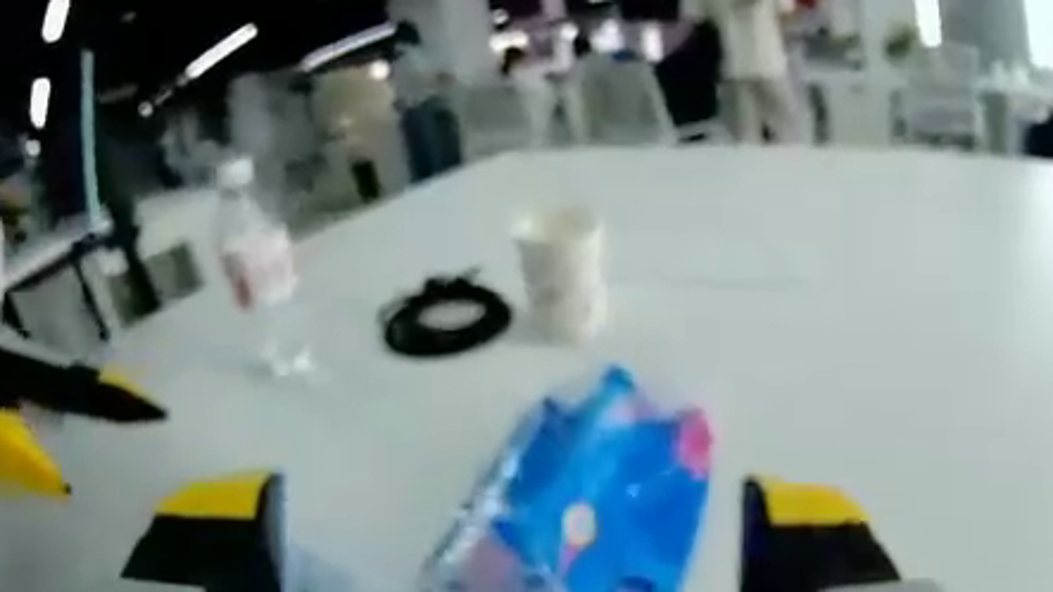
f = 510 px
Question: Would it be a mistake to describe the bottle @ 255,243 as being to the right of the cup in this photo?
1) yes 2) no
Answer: 1

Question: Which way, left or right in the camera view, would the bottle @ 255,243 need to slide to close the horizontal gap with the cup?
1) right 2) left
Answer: 1

